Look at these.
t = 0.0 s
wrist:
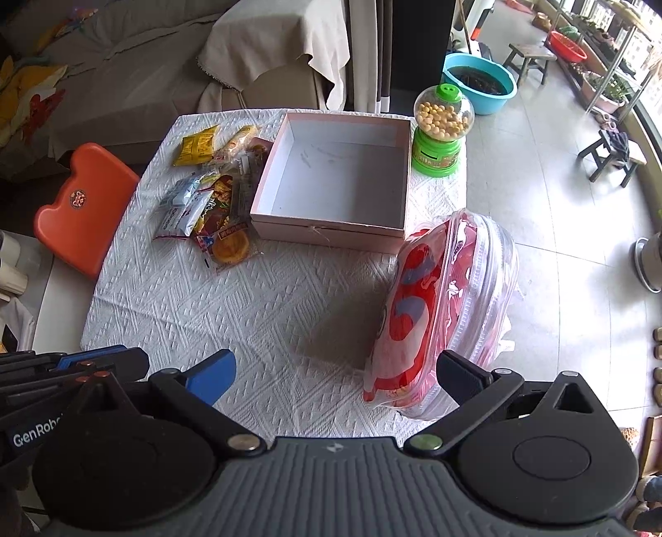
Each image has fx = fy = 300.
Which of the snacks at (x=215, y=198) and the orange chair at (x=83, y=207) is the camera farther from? orange chair
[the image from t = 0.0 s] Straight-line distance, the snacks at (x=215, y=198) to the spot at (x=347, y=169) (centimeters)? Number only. 21.7
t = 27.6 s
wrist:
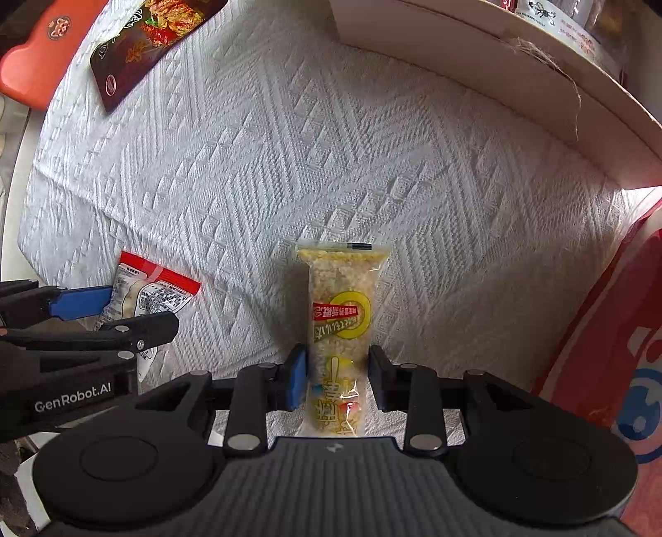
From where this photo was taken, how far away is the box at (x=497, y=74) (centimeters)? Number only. 11.0
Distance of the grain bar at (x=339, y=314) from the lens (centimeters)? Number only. 12.8
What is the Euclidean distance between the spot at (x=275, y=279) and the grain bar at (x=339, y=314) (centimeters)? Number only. 5.5
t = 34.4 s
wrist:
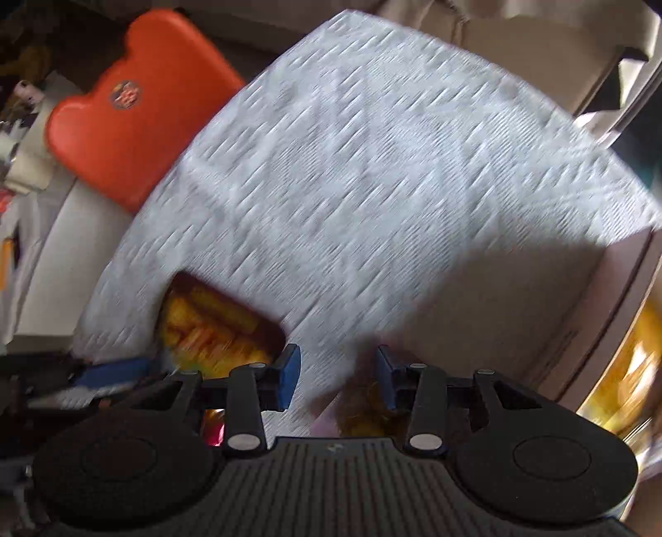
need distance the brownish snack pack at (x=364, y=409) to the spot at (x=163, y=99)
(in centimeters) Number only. 55.2
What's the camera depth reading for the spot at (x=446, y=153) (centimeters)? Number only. 17.7
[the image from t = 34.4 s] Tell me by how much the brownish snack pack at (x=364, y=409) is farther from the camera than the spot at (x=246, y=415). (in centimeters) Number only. 9.8
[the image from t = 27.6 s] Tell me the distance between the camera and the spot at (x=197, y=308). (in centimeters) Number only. 17.9
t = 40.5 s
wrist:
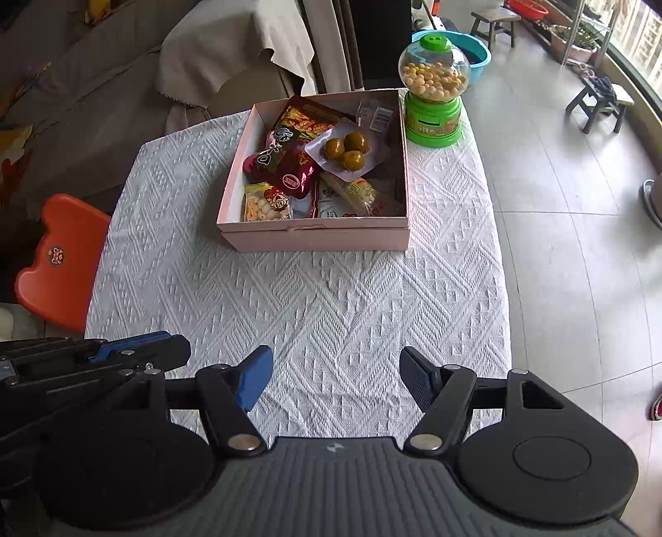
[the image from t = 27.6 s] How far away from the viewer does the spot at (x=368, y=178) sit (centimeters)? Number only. 15.3
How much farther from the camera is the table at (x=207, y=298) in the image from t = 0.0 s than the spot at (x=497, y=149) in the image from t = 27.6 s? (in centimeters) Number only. 28.6
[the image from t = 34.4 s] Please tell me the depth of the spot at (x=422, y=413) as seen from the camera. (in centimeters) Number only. 6.8
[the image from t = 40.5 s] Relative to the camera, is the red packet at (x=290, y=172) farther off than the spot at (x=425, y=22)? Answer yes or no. no
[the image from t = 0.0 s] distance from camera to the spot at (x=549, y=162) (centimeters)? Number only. 110.6
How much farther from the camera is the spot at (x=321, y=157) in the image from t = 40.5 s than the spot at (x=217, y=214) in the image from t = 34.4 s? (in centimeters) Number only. 13.0
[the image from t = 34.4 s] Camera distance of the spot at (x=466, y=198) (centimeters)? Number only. 17.0
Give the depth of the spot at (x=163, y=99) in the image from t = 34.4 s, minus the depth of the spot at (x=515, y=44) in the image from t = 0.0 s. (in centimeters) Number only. -70.6
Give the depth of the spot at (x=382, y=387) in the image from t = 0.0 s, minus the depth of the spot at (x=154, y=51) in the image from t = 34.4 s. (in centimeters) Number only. -6.5
